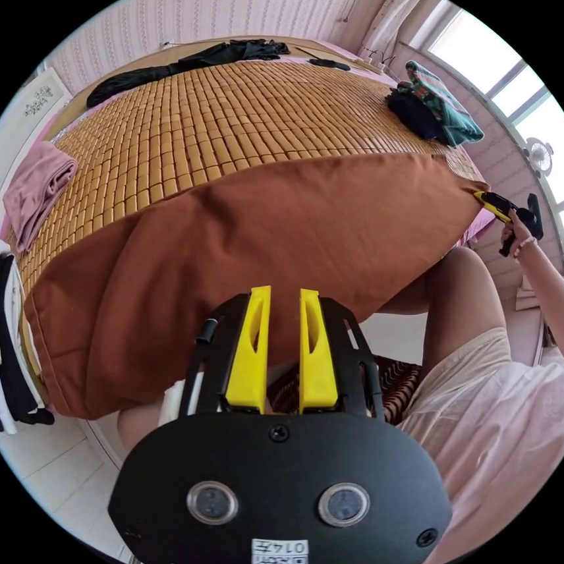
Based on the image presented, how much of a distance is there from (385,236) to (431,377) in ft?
1.014

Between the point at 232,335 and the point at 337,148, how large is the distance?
49.6 centimetres

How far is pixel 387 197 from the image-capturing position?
1.125 ft

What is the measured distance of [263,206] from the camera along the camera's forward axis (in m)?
0.282

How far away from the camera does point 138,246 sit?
22.1cm

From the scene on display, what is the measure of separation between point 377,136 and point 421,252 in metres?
0.404

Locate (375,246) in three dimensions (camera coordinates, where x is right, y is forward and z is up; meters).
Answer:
(0.171, 0.308, 0.066)

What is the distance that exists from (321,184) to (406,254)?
8.56 inches

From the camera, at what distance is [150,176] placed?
289mm

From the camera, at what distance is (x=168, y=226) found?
0.242 meters

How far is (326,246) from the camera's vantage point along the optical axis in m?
0.288

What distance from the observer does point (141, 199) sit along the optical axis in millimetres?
276

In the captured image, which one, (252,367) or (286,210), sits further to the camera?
(286,210)

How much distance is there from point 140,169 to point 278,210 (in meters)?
0.334

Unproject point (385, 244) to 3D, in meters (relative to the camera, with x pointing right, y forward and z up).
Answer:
(0.197, 0.315, 0.073)

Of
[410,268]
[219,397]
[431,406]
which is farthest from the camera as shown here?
[410,268]

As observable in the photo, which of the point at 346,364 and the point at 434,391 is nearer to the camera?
the point at 346,364

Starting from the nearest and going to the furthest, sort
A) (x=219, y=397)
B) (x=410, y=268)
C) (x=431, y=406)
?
(x=219, y=397) → (x=431, y=406) → (x=410, y=268)

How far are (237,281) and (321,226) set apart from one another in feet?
0.530

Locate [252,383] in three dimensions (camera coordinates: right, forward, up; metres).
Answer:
(-0.011, 0.064, -0.039)

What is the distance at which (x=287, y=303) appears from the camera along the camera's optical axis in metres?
0.252

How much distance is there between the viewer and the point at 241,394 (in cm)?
6.0
